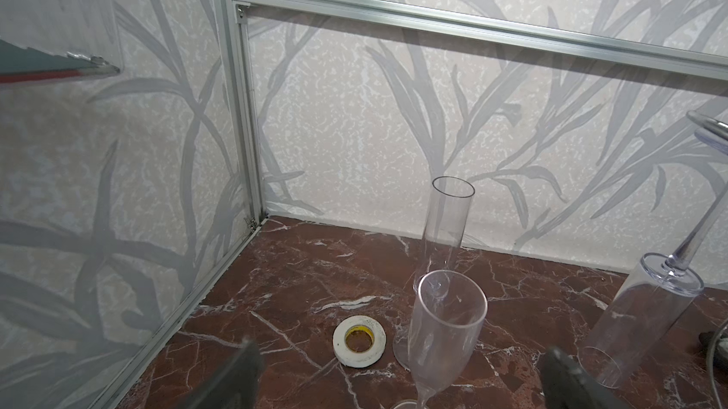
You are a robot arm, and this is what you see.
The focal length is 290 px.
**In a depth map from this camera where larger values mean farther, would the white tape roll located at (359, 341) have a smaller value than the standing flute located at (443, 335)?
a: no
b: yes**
a

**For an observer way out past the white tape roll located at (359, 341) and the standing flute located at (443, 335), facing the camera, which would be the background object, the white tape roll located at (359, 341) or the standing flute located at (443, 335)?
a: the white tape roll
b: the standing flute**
b

